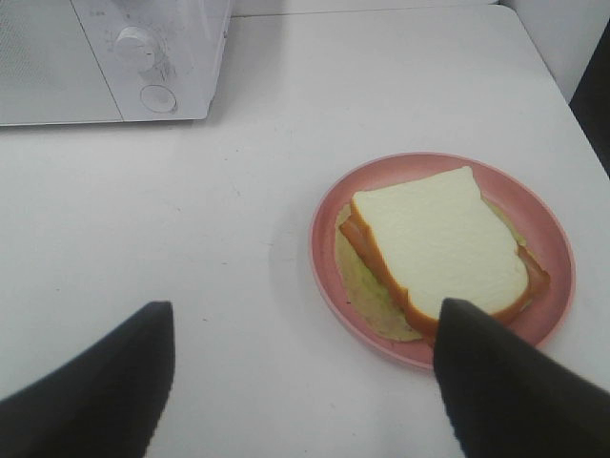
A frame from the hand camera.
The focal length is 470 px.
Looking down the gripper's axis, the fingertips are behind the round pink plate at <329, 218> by 28.6 cm.
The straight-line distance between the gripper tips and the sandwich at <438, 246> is 25.8 cm.
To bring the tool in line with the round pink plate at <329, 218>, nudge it right.
